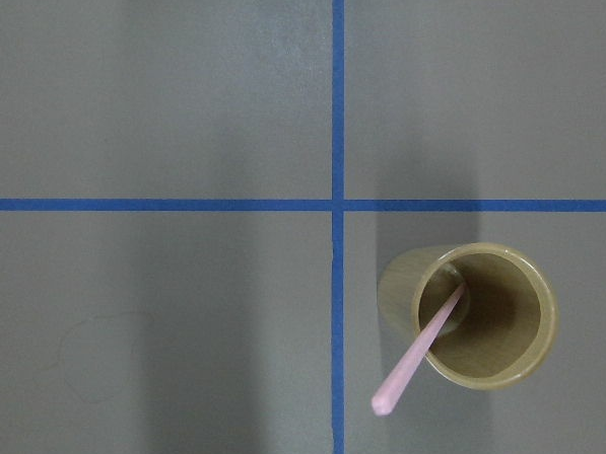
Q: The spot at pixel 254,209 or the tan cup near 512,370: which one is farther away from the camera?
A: The spot at pixel 254,209.
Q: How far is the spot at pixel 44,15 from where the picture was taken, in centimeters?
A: Around 40.1 centimetres.
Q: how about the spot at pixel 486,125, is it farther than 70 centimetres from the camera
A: No.
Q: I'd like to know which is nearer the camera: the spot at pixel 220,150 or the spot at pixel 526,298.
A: The spot at pixel 526,298.
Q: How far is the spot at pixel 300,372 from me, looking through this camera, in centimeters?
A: Around 37.8 centimetres.
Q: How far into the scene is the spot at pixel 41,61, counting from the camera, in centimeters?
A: Around 39.8 centimetres.
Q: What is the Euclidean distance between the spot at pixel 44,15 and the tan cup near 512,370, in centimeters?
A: Around 44.9 centimetres.
